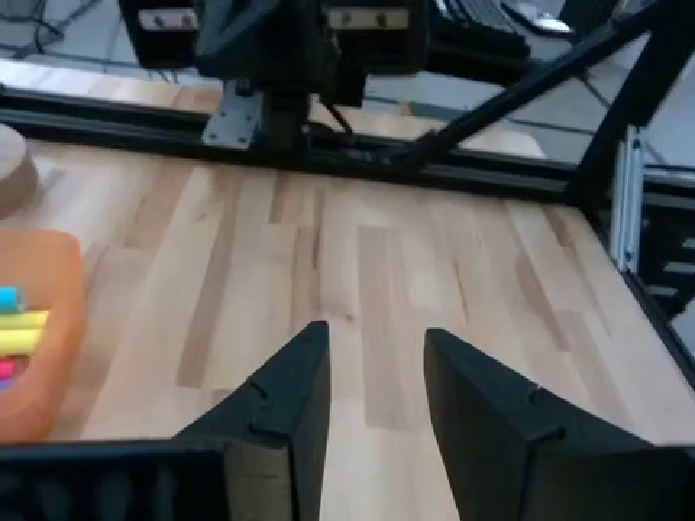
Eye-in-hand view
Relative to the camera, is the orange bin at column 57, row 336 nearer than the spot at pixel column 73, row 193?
Yes.

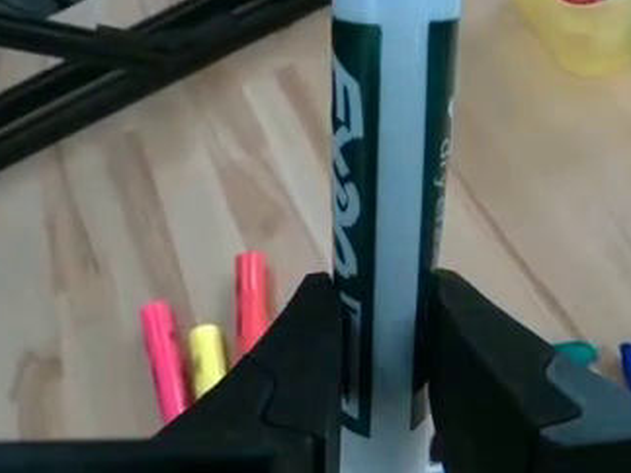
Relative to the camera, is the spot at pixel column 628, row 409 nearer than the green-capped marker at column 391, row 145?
Yes.

